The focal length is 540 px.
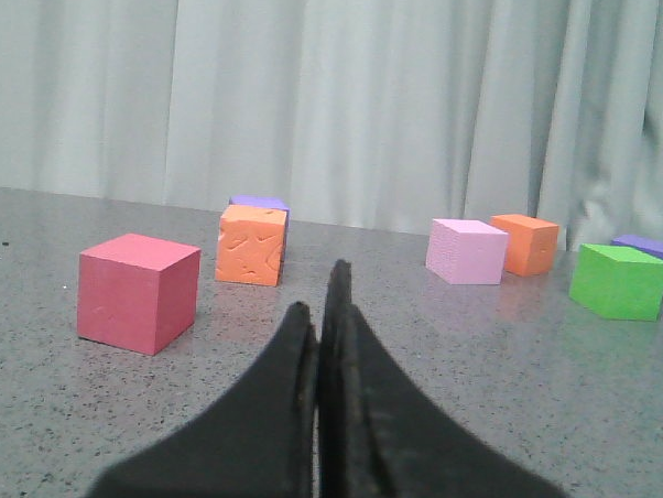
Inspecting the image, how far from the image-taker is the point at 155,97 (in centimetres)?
75.4

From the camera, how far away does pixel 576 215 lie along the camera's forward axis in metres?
0.818

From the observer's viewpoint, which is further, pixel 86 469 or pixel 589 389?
pixel 589 389

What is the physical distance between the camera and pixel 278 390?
0.083 metres

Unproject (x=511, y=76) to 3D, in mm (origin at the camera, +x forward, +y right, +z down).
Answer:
(735, 247, -237)

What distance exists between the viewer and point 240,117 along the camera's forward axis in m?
0.764

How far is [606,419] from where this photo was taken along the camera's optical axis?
360 mm

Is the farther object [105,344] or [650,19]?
[650,19]

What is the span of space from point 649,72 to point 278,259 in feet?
2.015

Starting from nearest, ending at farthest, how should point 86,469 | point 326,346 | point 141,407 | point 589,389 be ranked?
point 326,346 < point 86,469 < point 141,407 < point 589,389

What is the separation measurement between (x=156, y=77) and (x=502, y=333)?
0.571 metres

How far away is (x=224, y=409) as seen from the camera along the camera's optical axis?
7.6 cm

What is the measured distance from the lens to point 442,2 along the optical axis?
0.723 m

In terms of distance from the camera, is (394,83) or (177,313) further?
(394,83)

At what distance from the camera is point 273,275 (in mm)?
516

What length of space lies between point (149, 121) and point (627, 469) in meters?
0.690

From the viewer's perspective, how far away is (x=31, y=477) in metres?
0.251

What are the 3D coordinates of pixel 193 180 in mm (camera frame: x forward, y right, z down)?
(785, -202, -101)

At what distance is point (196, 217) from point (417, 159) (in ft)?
1.068

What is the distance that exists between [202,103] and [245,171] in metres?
0.113

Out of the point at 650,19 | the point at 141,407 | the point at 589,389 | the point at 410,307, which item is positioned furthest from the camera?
the point at 650,19

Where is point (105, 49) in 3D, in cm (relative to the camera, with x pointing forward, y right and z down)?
(73.6, -31.3, -27.6)

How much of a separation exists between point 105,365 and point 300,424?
30.9 centimetres
